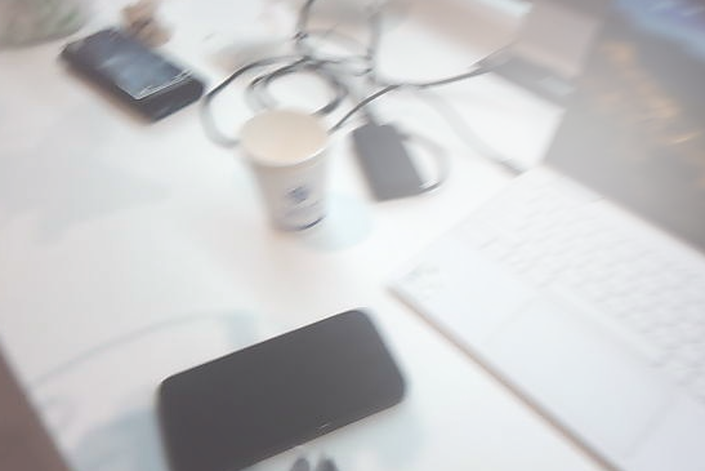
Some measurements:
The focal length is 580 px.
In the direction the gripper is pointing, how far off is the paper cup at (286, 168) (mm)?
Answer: 338
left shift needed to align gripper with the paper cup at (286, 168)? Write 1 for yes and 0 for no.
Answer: 1
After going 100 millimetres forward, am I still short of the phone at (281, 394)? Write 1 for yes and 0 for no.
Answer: 1
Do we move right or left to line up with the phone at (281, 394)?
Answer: left
